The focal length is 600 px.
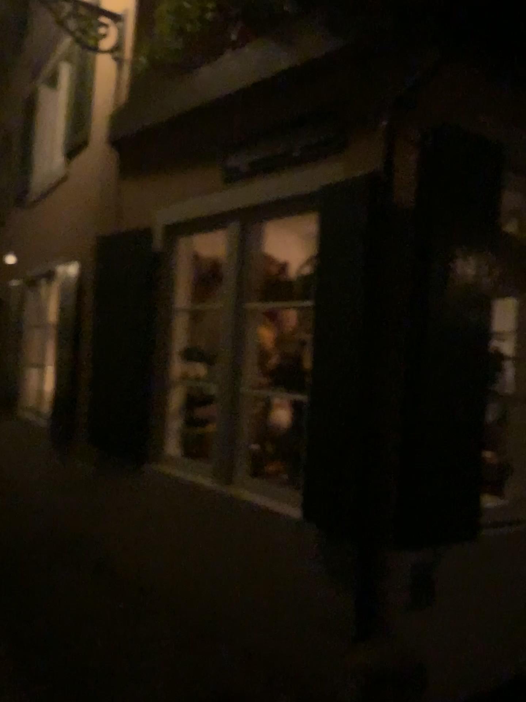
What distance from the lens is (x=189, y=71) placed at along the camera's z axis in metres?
3.55

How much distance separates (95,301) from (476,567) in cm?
306

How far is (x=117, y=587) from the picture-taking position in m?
3.74

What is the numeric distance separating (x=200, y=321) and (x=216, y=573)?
1.72 m

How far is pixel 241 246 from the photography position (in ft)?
11.0

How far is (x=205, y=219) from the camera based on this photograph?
3564 millimetres

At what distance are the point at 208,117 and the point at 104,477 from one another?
2.57 metres

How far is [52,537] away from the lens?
4711 millimetres

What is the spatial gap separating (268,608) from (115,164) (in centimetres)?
325

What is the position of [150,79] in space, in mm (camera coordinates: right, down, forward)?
(-749, -1773, 4008)

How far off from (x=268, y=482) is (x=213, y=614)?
0.78 meters

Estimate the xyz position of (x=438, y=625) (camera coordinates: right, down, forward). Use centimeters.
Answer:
(75, 119, 252)

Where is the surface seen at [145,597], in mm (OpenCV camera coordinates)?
(-705, 1535, 3596)

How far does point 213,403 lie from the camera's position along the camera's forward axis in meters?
3.51

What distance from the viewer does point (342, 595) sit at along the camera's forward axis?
2.59 metres

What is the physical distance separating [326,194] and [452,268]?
2.38ft

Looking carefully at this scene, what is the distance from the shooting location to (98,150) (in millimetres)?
4809

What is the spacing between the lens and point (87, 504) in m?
4.47
